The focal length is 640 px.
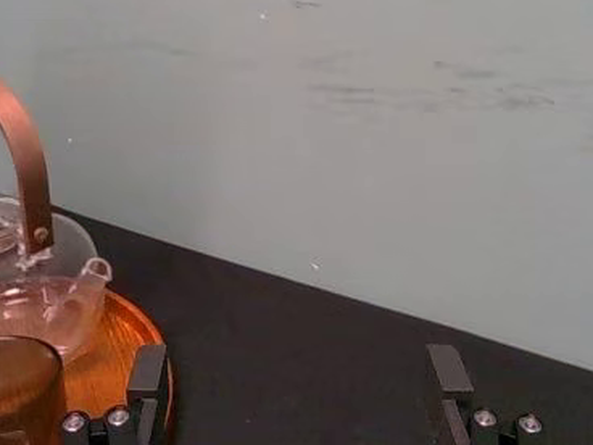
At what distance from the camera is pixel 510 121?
1.336 ft

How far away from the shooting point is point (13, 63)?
2.173 feet

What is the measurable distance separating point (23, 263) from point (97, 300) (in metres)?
0.049

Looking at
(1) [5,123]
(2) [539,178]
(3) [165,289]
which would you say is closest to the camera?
(1) [5,123]

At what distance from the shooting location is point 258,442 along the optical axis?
0.357 meters

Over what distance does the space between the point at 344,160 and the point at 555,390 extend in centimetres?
21.0

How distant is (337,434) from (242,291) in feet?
0.590

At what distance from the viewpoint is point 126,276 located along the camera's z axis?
542 millimetres

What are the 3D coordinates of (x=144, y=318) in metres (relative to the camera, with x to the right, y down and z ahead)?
(-0.105, 0.065, 0.438)

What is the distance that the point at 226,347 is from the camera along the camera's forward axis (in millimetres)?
443

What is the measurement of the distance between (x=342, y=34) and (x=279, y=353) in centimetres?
22.8

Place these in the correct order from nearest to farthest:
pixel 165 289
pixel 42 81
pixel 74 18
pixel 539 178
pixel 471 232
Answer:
pixel 539 178 < pixel 471 232 < pixel 165 289 < pixel 74 18 < pixel 42 81

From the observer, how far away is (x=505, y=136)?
0.411 meters

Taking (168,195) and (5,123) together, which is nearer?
(5,123)

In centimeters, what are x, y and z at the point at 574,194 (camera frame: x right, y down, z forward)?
(17.4, -1.8, 40.1)

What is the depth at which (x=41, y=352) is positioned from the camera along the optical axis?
31.4cm

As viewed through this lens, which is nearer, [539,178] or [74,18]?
[539,178]

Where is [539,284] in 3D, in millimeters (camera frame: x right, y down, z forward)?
(162, 41, 433)

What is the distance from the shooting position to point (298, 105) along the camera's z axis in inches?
19.12

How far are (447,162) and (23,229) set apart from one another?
275 mm

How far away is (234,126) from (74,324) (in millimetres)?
224

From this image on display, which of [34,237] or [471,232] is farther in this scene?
[471,232]

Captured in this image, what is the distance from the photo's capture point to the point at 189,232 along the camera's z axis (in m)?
0.594
